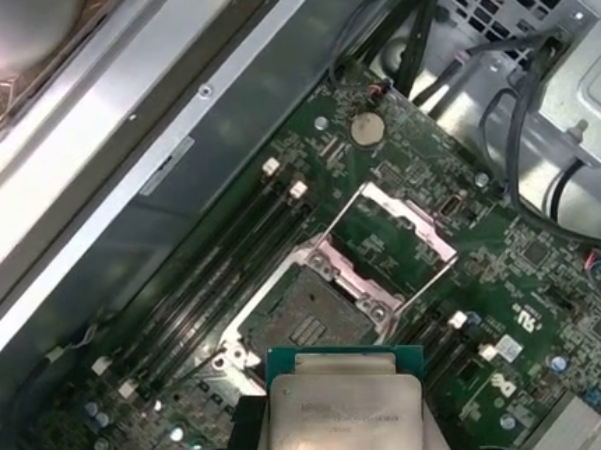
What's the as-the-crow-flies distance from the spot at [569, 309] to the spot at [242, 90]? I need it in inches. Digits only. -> 8.7
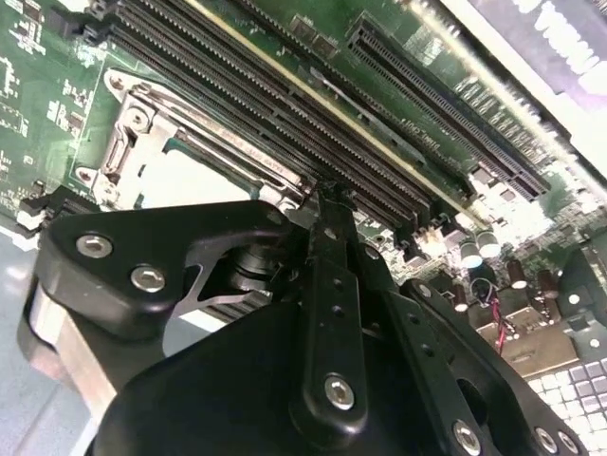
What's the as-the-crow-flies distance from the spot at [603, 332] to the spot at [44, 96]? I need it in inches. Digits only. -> 9.7
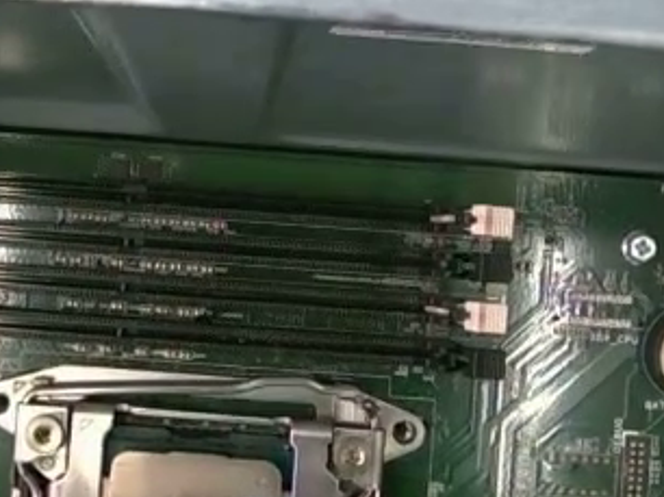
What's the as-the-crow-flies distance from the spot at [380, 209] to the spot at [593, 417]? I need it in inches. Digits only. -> 2.7
